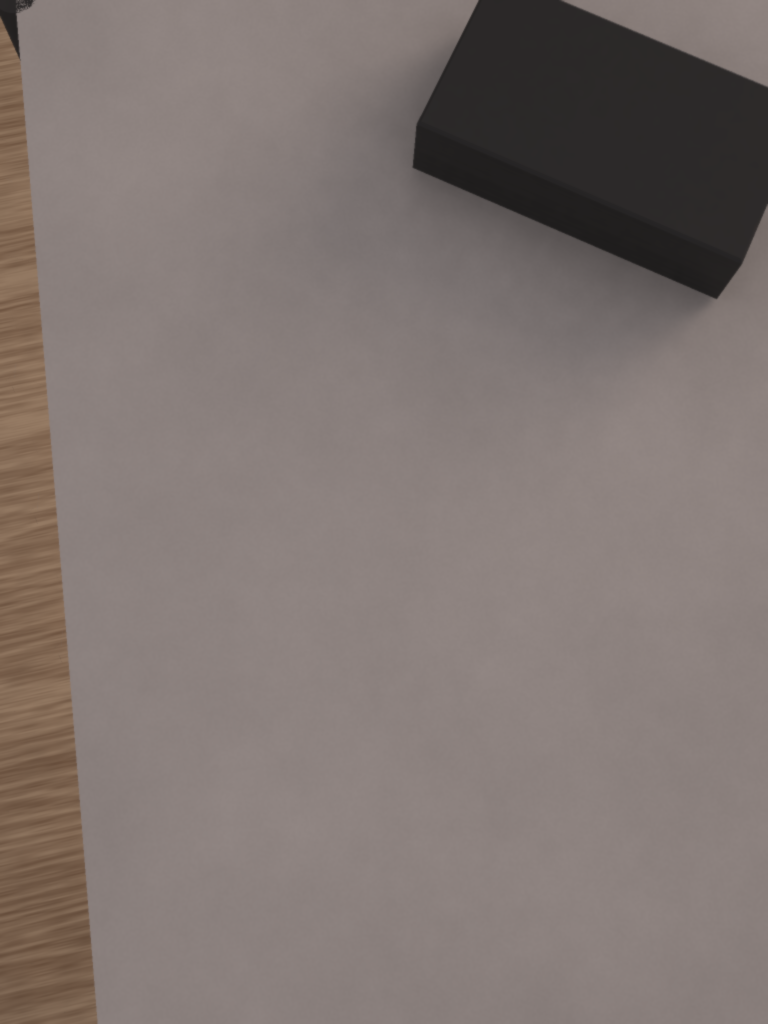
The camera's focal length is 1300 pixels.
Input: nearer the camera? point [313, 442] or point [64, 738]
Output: The nearer one is point [313, 442].
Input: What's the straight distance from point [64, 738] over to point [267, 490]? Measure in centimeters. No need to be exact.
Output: I get 130 centimeters.
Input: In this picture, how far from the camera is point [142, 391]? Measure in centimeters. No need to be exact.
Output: I'd estimate 32 centimeters.
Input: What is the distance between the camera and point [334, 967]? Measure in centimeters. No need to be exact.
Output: Roughly 29 centimeters.
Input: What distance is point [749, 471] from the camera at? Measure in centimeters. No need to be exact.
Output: It's about 31 centimeters away.
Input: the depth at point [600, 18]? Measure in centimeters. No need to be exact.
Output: About 31 centimeters.
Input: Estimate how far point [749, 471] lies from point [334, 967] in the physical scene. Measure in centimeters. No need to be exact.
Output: About 15 centimeters apart.
